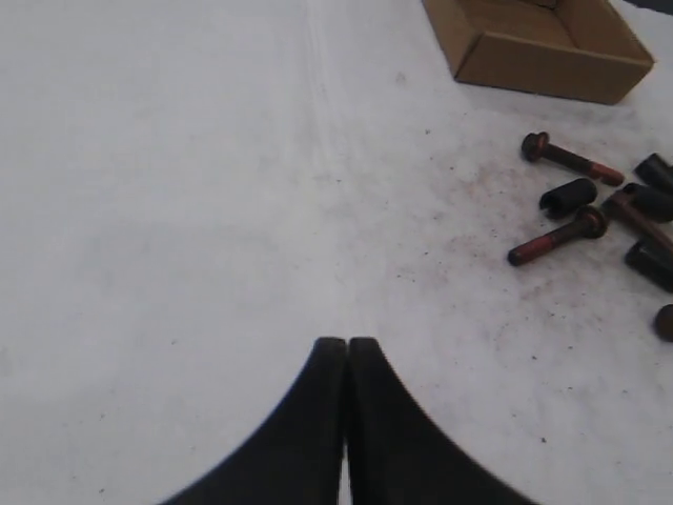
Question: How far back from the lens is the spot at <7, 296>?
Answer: Estimated at 19.9 cm.

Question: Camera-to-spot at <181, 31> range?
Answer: I'd say 33.0 cm.

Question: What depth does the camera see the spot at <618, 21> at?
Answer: Looks like 44.0 cm.

